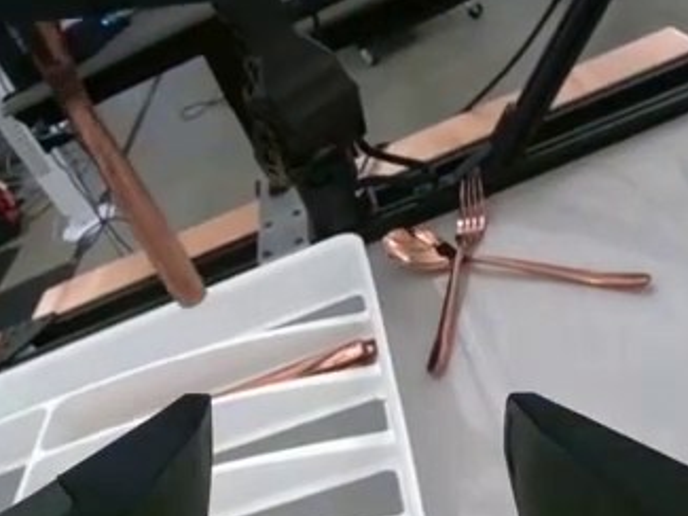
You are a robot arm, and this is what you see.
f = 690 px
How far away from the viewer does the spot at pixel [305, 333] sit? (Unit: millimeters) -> Maybe 480 mm.
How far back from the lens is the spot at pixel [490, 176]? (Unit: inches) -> Around 22.9 in.
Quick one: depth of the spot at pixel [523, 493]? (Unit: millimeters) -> Somewhere near 98 mm.
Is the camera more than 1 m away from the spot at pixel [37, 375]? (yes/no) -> no
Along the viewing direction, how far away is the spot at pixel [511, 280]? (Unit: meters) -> Roughly 0.484 m from the viewpoint.
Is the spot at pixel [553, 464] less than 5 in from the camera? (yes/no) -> yes
